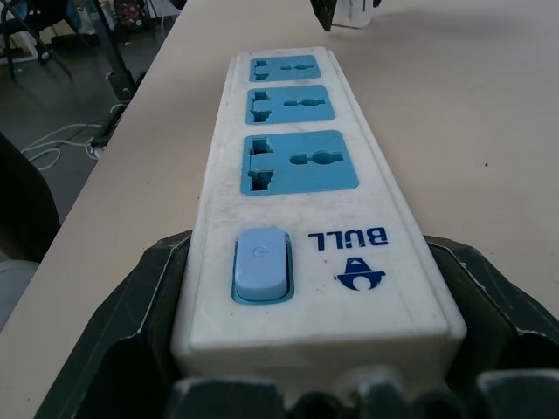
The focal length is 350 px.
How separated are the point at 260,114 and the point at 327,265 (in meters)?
0.082

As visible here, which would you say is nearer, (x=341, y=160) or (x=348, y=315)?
(x=348, y=315)

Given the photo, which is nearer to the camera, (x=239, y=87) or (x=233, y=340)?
(x=233, y=340)

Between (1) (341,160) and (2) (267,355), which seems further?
(1) (341,160)

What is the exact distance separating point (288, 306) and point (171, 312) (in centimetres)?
2.3

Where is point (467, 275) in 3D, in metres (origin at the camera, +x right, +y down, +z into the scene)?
(0.038, 0.013, 0.067)

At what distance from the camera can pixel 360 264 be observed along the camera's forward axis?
0.237 ft

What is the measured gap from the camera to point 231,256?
77 millimetres

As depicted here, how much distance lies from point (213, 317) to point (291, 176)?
48 mm

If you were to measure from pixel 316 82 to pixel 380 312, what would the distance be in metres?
0.119

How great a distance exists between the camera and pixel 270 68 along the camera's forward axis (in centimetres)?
17.3

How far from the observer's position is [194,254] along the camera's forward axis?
78 millimetres

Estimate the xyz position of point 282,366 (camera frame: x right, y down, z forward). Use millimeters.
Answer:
(1, 29, 64)

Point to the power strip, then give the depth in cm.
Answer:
(300, 183), 9.7 cm

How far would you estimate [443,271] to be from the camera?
74 millimetres

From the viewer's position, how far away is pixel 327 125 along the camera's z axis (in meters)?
0.124

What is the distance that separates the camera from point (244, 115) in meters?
0.134

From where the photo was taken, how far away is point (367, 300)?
0.217ft
